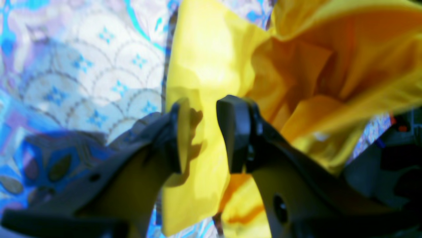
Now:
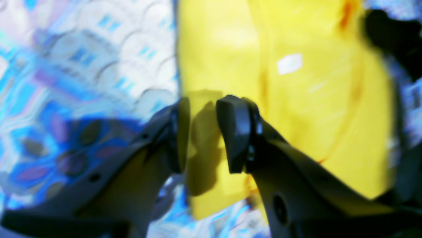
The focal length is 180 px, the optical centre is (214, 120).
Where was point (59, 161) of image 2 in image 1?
[28, 196]
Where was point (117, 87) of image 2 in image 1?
[87, 123]
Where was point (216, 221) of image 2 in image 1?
out of view
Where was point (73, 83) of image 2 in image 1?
[43, 121]
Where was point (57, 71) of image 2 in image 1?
[27, 111]
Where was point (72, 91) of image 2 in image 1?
[42, 129]
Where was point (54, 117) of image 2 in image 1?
[24, 155]
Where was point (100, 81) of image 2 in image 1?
[71, 118]
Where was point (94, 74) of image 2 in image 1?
[65, 112]
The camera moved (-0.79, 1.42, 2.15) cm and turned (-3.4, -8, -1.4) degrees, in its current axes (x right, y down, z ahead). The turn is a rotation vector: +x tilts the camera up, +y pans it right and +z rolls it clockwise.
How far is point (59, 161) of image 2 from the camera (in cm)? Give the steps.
Match in image 1: (28, 196)
Lens distortion: too large to triangulate
Depth ≈ 11.1 cm
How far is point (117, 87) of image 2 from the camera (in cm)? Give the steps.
Match in image 1: (87, 123)
Lens distortion: small
With the camera's turn undone = (87, 123) rotated by (3.4, 8, 1.4) degrees = (121, 110)
Shift in y = 110 - 87 = 23 px
Pixels from centre = 110 - 120 = -10 px
Depth = (focal length * move down - pixels from centre * move ahead) / shift = (180 * 1.42 - (-10) * 2.15) / 23 = (255.6 - (-21.5)) / 23 = 277.1 / 23 = 12.0 cm
